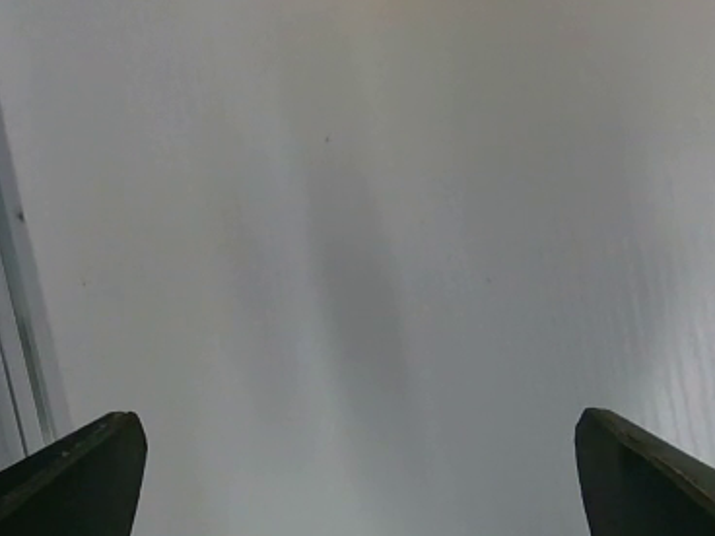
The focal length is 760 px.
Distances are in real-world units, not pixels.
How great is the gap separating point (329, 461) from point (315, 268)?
0.073m

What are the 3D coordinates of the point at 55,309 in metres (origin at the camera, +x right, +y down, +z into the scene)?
(-0.126, 0.018, 0.315)

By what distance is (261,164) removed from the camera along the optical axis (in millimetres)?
285

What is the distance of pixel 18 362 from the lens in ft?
1.116

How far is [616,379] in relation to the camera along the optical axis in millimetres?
254

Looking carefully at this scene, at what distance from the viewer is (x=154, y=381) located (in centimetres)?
30.4

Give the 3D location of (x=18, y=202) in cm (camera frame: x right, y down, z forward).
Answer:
(-14.3, -2.7, 32.0)

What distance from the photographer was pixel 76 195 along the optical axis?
30.9 centimetres

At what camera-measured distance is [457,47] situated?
0.862 ft

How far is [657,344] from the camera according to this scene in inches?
9.83

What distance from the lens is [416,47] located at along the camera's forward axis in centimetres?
26.6

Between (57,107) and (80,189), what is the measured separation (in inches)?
1.33

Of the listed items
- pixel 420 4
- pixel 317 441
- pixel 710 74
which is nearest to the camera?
pixel 710 74

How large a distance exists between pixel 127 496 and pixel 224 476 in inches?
6.56

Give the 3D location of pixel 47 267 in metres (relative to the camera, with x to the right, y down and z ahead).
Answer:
(-0.129, 0.000, 0.314)

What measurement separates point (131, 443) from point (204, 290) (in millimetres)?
157

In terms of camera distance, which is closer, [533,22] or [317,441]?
[533,22]

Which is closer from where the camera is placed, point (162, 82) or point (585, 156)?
point (585, 156)

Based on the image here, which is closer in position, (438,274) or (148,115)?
(438,274)

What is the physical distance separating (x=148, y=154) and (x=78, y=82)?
0.042 m

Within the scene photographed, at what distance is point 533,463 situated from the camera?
0.864ft

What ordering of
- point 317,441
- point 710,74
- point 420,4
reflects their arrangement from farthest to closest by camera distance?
point 317,441 > point 420,4 > point 710,74

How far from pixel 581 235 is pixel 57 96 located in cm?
21.0
